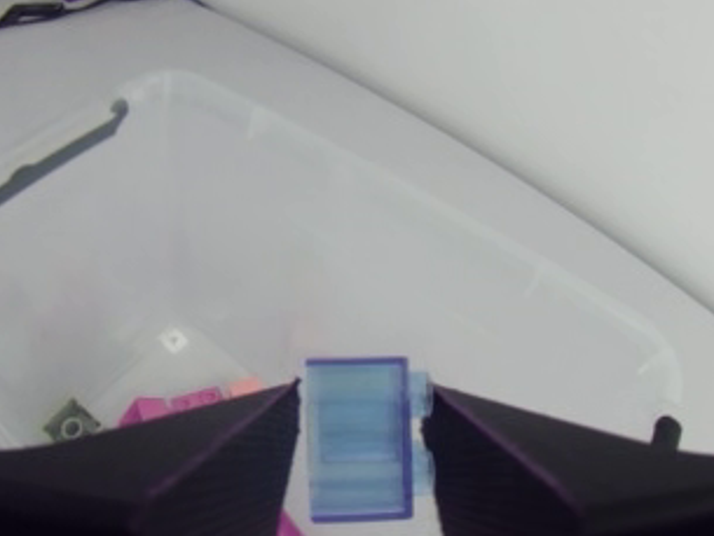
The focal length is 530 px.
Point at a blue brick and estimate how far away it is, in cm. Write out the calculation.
Location: (359, 438)
Endpoints: (309, 441), (409, 438)
Apparent span = sqrt((409 - 309)**2 + (441 - 438)**2) = 100 px
Physical span ~ 2.0 cm
Depth = focal length * physical span / apparent span = 530 * 2.0 / 100 = 10.6 cm
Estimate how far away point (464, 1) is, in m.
0.494
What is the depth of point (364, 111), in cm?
58.6
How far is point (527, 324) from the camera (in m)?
0.210
